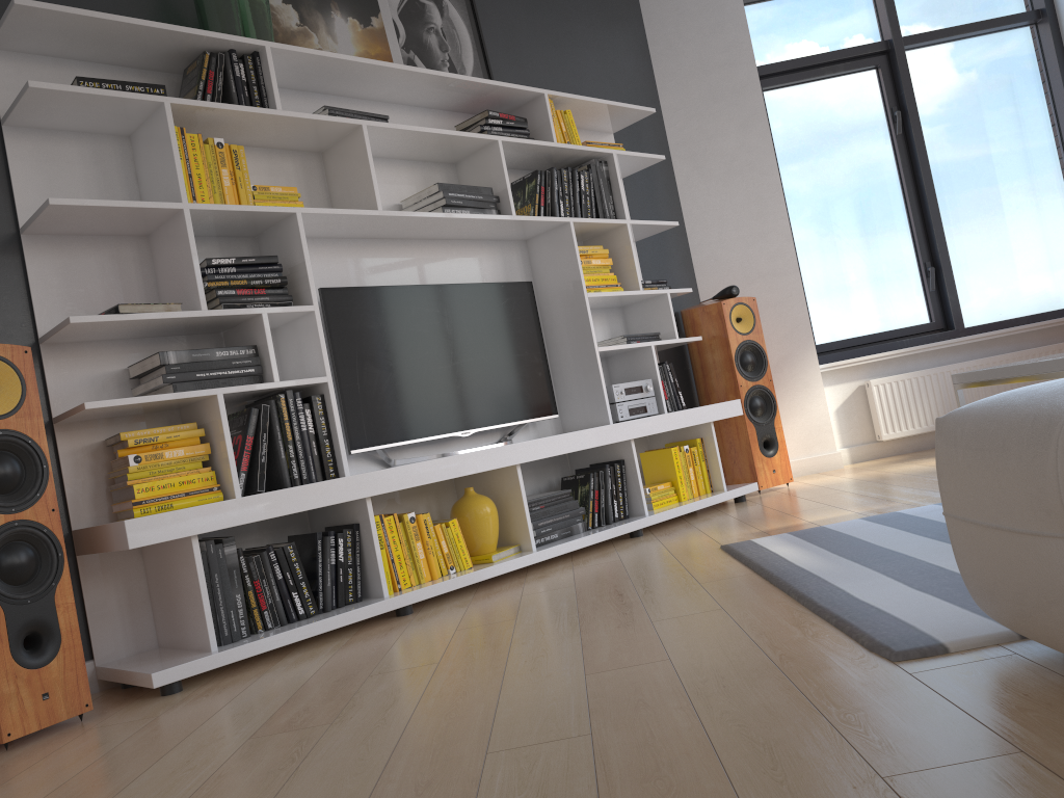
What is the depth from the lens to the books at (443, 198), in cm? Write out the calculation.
Edge pixels: (401, 202), (497, 206)
Physical size across the view ≈ 40.9 cm
Size in the image = √((497 - 401)² + (206 - 202)²) = 96 px
Focal length ≈ 920 px
Depth = focal length · physical size / size in the image = 920 · 40.9 / 96 = 392.0 cm
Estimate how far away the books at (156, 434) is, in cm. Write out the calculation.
Edge pixels: (105, 441), (196, 428)
Physical size across the view ≈ 29.4 cm
Size in the image = √((196 - 105)² + (441 - 428)²) = 92 px
Depth = focal length · physical size / size in the image = 920 · 29.4 / 92 = 294.0 cm
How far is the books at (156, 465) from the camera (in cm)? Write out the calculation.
Edge pixels: (109, 473), (208, 459)
Physical size across the view ≈ 31.4 cm
Size in the image = √((208 - 109)² + (473 - 459)²) = 100 px
Depth = focal length · physical size / size in the image = 920 · 31.4 / 100 = 288.9 cm
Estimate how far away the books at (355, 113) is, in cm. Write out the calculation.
Edge pixels: (315, 109), (389, 120)
Physical size across the view ≈ 28.6 cm
Size in the image = √((389 - 315)² + (120 - 109)²) = 75 px
Depth = focal length · physical size / size in the image = 920 · 28.6 / 75 = 350.8 cm
